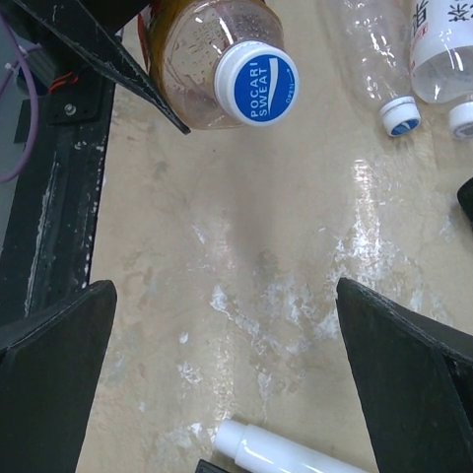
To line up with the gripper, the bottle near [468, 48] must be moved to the left in this image.
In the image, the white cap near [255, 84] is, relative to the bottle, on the left.
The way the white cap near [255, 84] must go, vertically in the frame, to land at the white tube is down.
